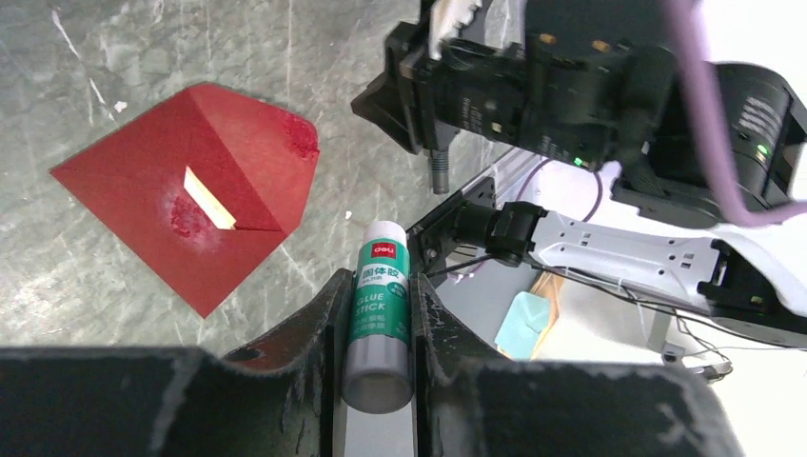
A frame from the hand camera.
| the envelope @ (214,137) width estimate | 6 inches |
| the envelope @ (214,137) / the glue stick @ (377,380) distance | 12 inches |
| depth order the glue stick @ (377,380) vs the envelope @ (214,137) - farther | the envelope |
